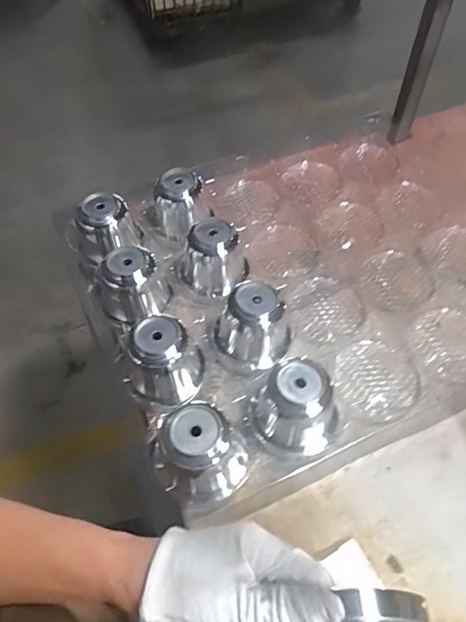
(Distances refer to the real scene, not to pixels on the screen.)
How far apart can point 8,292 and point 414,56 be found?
1.419 meters

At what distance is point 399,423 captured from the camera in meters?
0.493

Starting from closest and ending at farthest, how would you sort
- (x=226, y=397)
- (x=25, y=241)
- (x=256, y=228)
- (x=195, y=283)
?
(x=226, y=397), (x=195, y=283), (x=256, y=228), (x=25, y=241)

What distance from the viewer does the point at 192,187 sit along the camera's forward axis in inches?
23.74

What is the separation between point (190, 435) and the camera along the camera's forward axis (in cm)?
40.8

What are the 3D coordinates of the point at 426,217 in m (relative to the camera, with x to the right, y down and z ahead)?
(0.282, -0.135, 0.671)

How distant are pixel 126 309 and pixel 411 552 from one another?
387 mm

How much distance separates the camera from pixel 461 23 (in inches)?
46.78

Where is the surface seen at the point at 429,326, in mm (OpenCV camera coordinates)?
(239, 19, 562)

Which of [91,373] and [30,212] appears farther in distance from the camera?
[30,212]

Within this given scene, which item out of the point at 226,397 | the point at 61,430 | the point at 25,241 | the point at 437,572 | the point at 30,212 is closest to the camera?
the point at 437,572

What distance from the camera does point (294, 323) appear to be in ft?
1.840

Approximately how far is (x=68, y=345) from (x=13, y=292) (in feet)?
1.454

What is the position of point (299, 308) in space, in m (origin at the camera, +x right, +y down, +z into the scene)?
(0.084, -0.004, 0.581)

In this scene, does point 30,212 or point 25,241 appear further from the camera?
point 30,212

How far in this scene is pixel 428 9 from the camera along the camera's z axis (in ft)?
2.108

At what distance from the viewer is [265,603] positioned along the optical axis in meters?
0.239

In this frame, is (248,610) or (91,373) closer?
(248,610)

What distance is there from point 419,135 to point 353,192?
0.202 meters

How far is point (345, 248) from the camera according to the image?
2.097 ft

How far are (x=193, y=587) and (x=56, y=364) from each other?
116.5 centimetres

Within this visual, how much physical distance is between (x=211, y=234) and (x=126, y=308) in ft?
0.439

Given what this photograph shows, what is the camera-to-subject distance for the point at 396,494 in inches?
17.81
